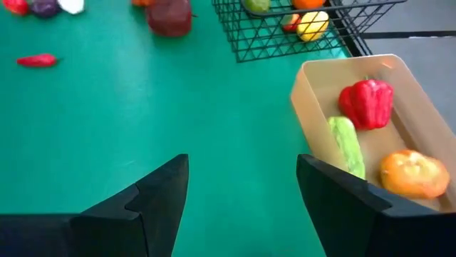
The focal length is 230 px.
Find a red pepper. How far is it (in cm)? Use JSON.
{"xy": [366, 97], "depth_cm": 33.8}
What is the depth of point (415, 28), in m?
2.00
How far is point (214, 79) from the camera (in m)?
0.38
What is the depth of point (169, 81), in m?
0.37
